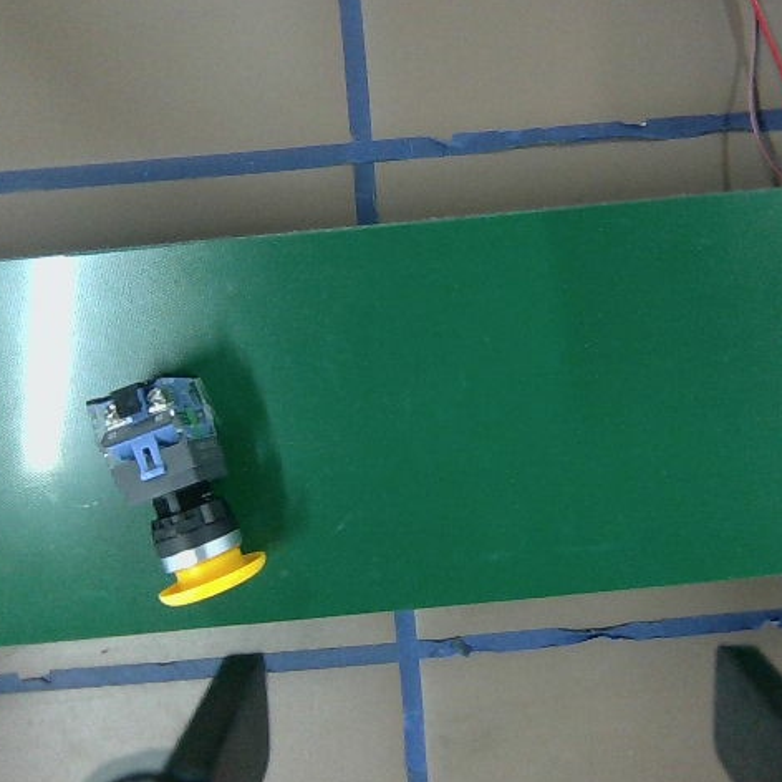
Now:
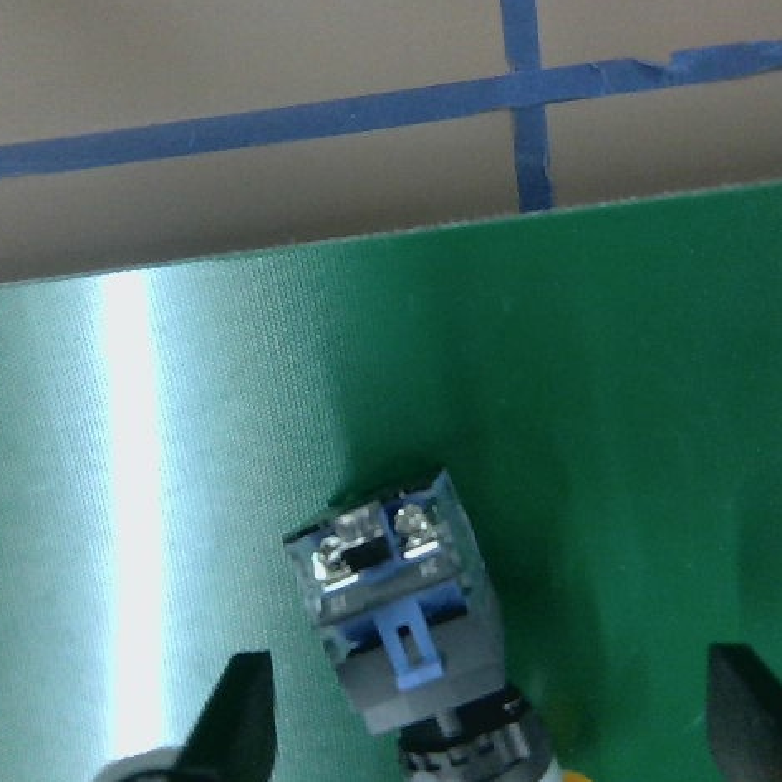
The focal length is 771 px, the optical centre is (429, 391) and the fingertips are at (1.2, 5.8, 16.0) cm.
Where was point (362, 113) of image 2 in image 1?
[256, 161]
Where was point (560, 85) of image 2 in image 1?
[383, 151]
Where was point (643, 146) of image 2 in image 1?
[435, 191]
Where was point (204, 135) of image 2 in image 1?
[154, 170]
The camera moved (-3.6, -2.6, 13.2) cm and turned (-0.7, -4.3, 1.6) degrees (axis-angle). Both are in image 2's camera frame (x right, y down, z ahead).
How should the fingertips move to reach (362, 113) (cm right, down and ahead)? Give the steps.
Same point in image 1: (256, 161)
Lens distortion: small
Without the rotation = (256, 161) rotated by (0.7, 4.3, -1.6) degrees = (309, 158)
Disparity in x = 309 - 362 = -53 px
Pixels from centre = 309 - 429 = -120 px
Depth = (focal length * move right - pixels from centre * move ahead) / disparity = (771 * (-3.6) - (-120) * 13.2) / (-53) = (-2775.6 - (-1584)) / (-53) = -1191.6 / (-53) = 22.5 cm
Right of the camera = (x - centre x) * depth / focal length = (362 - 429) * 22.5 / 771 = -2.0 cm
Down from the camera = (y - centre y) * depth / focal length = (113 - 391) * 22.5 / 771 = -8.1 cm
Offset = (right, down, depth) - fingertips = (-2.0, -8.1, 22.5) - (1.2, 5.8, 16.0) = (-3.2, -13.9, 6.5) cm
Between the fingers? no
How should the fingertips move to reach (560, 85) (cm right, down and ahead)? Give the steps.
Same point in image 1: (383, 151)
Lens distortion: small
Without the rotation = (383, 151) rotated by (0.7, 4.3, -1.6) degrees = (434, 142)
Disparity in x = 434 - 560 = -126 px
Pixels from centre = 434 - 429 = 5 px
Depth = (focal length * move right - pixels from centre * move ahead) / disparity = (771 * (-3.6) - 5 * 13.2) / (-126) = (-2775.6 - 66) / (-126) = -2841.6 / (-126) = 22.6 cm
Right of the camera = (x - centre x) * depth / focal length = (560 - 429) * 22.6 / 771 = 3.8 cm
Down from the camera = (y - centre y) * depth / focal length = (85 - 391) * 22.6 / 771 = -9.0 cm
Offset = (right, down, depth) - fingertips = (3.8, -9.0, 22.6) - (1.2, 5.8, 16.0) = (2.6, -14.8, 6.6) cm
Between the fingers? no
